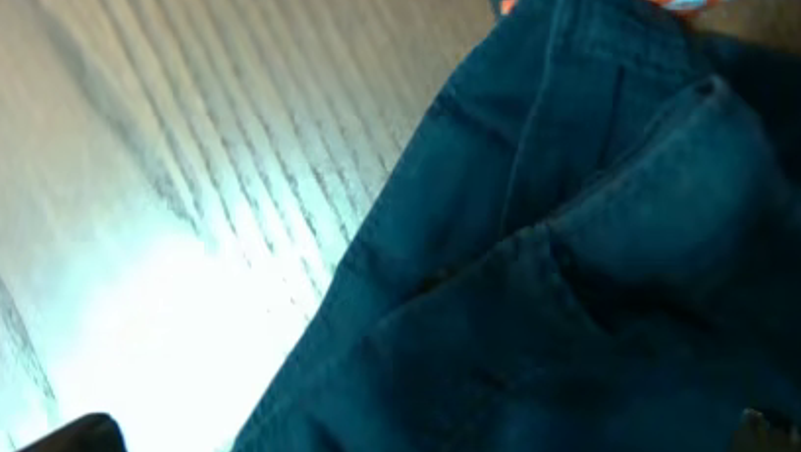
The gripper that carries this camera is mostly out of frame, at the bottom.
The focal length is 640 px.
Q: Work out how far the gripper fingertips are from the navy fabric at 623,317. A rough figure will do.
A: 9 centimetres
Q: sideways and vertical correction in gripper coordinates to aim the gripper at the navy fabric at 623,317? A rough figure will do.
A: right 5 centimetres, down 2 centimetres
